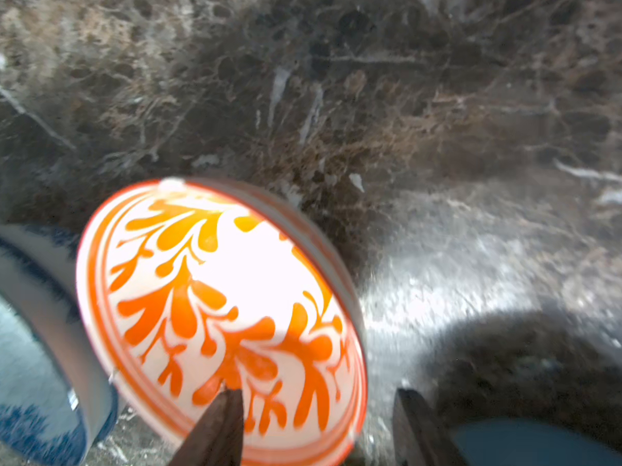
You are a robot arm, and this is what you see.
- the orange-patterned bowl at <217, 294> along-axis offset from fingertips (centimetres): 7
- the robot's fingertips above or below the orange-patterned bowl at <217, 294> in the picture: below
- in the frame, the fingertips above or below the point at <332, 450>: above
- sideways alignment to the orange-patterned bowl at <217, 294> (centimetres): left: 5
